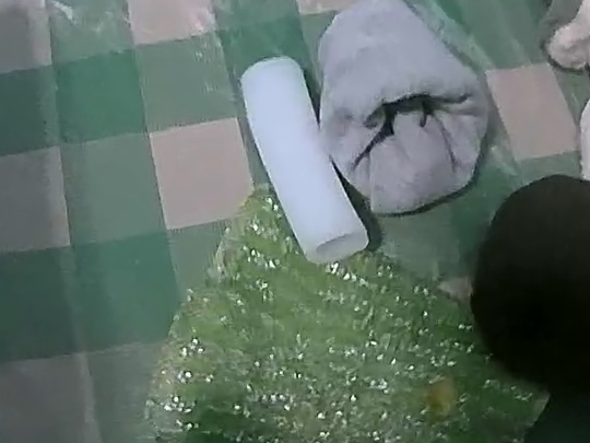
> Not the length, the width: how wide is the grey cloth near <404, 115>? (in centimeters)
6.3 cm.
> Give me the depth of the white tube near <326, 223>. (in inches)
7.4 in.
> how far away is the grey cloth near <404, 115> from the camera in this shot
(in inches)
7.5 in.
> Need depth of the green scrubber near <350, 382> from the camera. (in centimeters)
18.1 cm.
